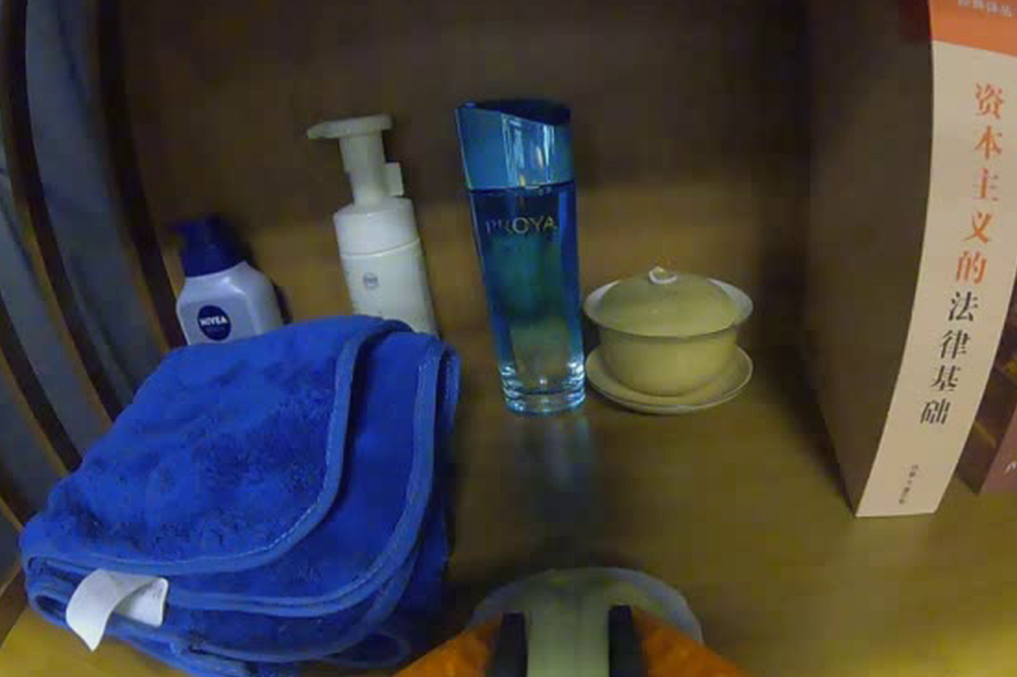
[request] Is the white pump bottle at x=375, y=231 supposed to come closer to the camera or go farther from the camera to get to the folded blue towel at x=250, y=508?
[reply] Closer.
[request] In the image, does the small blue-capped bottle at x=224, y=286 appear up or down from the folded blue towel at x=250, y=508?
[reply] Up.
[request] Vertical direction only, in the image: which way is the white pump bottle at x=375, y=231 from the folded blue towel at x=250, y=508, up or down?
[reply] Up.
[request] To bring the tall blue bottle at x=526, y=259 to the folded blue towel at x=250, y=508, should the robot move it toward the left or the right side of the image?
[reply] Left.
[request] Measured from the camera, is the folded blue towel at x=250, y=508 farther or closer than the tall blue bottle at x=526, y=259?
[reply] Closer.
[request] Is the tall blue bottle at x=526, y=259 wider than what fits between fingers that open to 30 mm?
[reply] Yep.
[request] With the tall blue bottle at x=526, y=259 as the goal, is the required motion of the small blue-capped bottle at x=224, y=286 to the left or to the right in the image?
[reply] Right.
